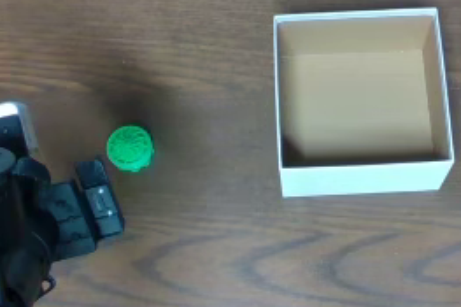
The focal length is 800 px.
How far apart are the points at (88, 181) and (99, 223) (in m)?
0.04
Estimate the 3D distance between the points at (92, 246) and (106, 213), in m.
0.03
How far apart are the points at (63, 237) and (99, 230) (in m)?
0.03
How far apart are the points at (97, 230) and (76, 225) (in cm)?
2.9
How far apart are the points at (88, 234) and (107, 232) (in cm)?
2.6
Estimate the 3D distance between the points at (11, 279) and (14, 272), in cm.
0.8
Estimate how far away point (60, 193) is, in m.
0.60
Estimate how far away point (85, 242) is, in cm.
62.2
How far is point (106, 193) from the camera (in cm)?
62.8
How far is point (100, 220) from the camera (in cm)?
63.8
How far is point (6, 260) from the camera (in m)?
0.51
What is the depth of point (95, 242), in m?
0.62
